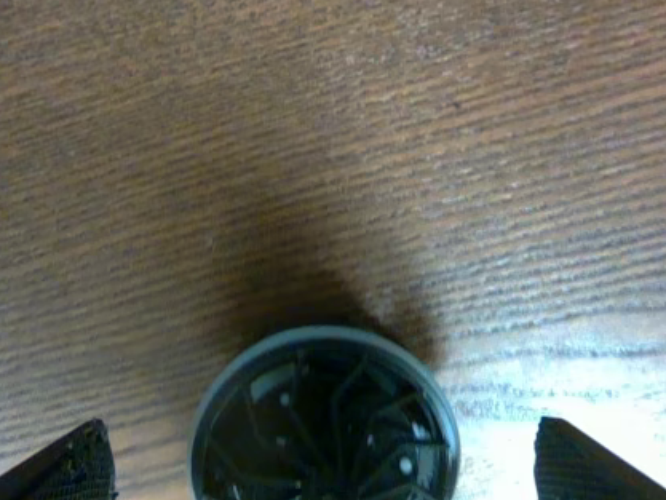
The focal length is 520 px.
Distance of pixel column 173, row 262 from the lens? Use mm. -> 114 millimeters
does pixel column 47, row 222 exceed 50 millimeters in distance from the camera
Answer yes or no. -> yes
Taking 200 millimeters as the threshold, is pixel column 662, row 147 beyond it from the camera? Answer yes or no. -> no
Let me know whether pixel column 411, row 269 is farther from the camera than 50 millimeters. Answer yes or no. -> yes
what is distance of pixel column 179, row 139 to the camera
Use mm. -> 112 millimeters
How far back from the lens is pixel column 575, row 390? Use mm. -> 123 millimeters
